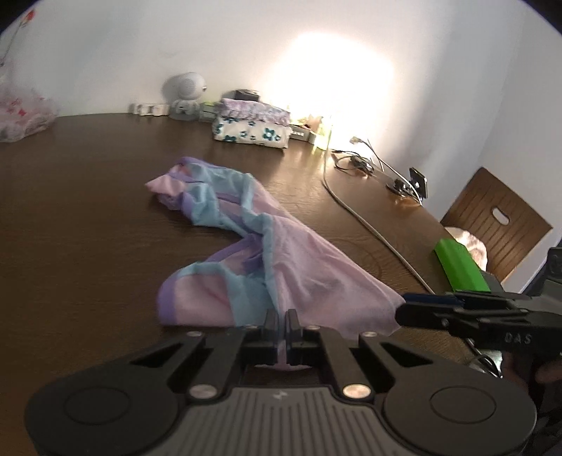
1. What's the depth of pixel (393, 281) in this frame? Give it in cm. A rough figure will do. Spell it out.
Twenty-nine centimetres
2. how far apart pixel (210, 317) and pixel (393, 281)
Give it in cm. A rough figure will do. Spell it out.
Twenty-two centimetres
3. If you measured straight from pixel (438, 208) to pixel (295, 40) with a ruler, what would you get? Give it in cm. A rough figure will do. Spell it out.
One hundred four centimetres
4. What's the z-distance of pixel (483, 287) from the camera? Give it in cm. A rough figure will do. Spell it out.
Twenty-nine centimetres
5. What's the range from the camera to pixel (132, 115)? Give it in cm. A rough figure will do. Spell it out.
Fifty-five centimetres
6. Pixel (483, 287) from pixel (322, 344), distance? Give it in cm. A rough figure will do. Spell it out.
Thirty-five centimetres
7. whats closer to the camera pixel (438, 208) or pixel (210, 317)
Pixel (210, 317)
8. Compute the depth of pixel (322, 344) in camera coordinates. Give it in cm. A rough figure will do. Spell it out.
Nine centimetres
